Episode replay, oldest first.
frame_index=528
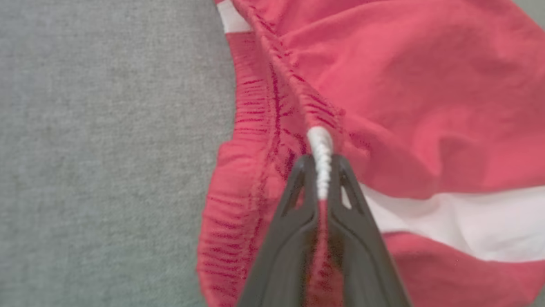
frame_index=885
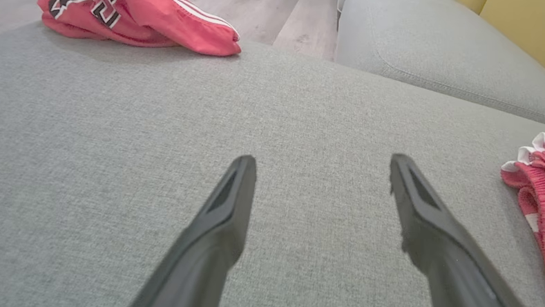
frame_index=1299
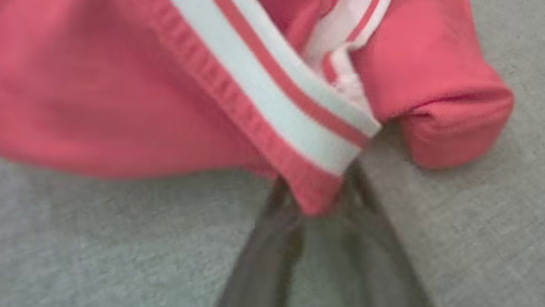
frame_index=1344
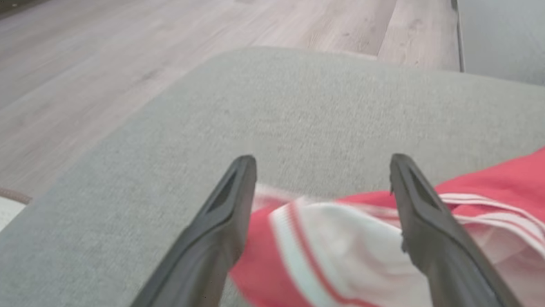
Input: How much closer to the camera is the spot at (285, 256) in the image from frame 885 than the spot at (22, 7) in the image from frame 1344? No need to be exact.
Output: 1393 millimeters
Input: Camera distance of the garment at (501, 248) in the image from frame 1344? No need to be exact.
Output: around 160 millimeters
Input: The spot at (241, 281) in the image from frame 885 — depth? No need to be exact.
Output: around 189 millimeters
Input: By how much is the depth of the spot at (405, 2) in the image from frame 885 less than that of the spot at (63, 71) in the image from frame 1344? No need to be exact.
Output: 176 millimeters
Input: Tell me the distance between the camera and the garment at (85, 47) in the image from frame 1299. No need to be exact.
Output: around 84 millimeters
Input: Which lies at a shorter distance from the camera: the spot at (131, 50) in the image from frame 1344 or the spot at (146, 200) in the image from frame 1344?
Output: the spot at (146, 200) in the image from frame 1344
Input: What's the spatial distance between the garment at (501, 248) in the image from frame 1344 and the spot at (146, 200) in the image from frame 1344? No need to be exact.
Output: around 222 millimeters
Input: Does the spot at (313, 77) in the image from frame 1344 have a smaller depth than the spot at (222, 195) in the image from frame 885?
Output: no
